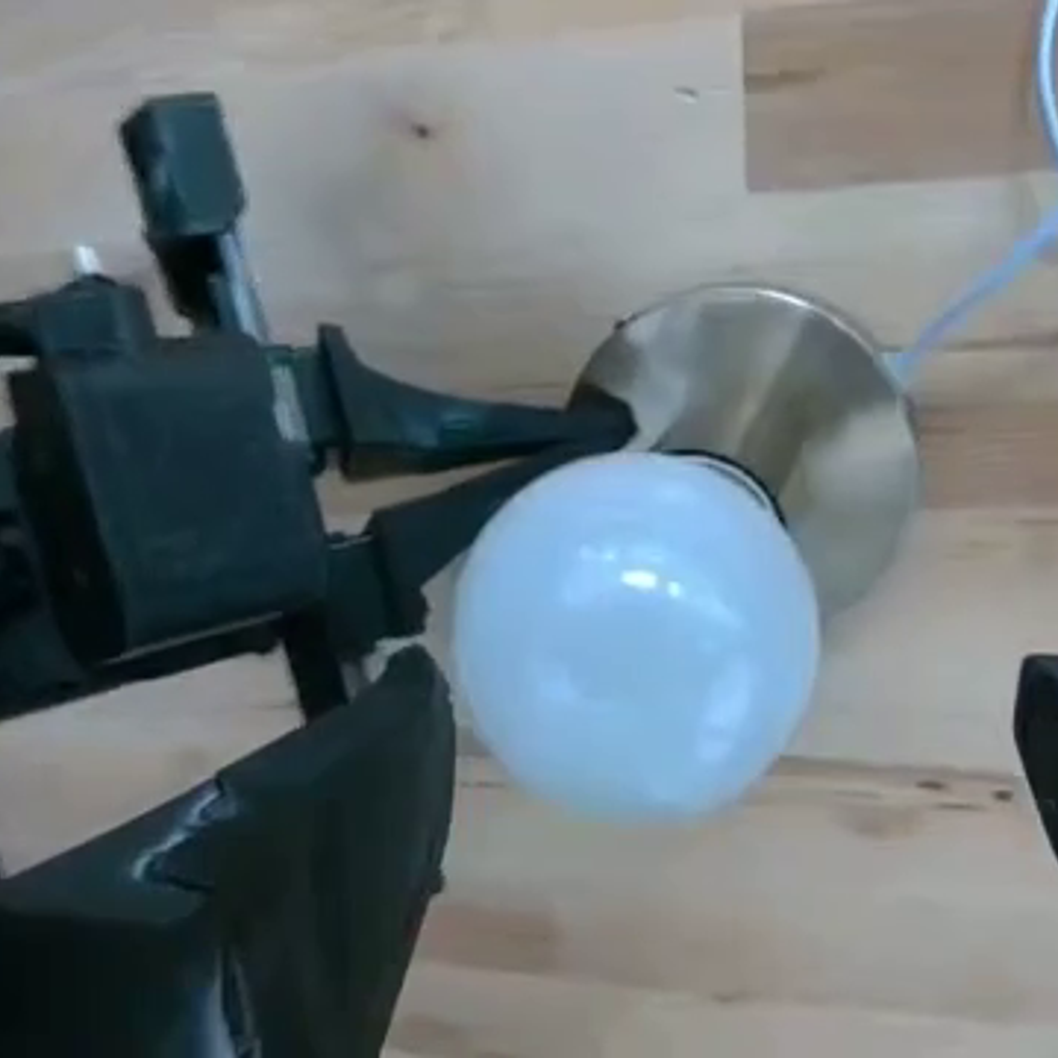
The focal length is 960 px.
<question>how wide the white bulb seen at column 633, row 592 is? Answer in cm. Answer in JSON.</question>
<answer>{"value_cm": 5.7}</answer>
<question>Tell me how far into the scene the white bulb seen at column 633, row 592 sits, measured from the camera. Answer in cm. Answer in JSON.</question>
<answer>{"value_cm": 13.9}</answer>
